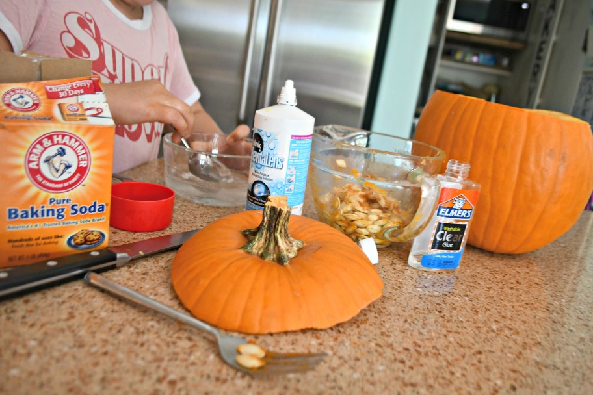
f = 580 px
Tell me the distance from the camera to the metal fork located at <221, 336>.
Options: 922 mm | 205 mm | 435 mm | 97 mm
435 mm
Ignore everything else; how wide is the metal fork located at <221, 336>?
20 mm
Work out how far the clear glass bowl located at <373, 182> is from the camera's viewpoint.
Options: 2597 mm | 1256 mm | 294 mm | 607 mm
607 mm
Ignore everything else; how wide is the clear glass bowl located at <373, 182>?
Options: 144 mm | 67 mm
144 mm
